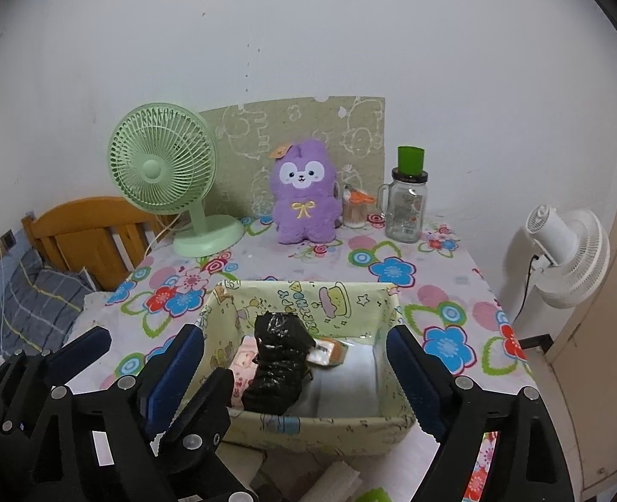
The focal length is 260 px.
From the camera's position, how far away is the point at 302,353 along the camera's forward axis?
0.716 feet

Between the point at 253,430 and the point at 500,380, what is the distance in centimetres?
29.3

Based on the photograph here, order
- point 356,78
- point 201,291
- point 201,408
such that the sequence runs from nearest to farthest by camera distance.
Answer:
point 201,408 < point 201,291 < point 356,78

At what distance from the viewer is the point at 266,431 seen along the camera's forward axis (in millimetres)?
154

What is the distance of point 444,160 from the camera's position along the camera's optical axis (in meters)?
0.55

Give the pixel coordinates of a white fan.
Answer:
(565, 259)

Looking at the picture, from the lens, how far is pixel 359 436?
14.9 centimetres

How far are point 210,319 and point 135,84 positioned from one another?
647mm

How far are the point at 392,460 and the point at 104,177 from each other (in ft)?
3.05

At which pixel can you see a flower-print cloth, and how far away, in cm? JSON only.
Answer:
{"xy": [390, 270], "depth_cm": 43.7}

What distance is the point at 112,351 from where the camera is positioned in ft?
0.98

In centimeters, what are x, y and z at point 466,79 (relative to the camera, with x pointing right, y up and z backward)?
(37.1, 39.7, -43.0)

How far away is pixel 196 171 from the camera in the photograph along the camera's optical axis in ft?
1.30

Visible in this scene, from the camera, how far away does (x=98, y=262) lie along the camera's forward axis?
0.75m

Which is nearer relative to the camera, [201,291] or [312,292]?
[312,292]

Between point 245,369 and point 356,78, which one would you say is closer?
point 245,369

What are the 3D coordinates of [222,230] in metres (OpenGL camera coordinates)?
(-0.191, 0.047, -0.562)

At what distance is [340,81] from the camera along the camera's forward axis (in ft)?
1.56

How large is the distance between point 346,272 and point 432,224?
10.81 inches
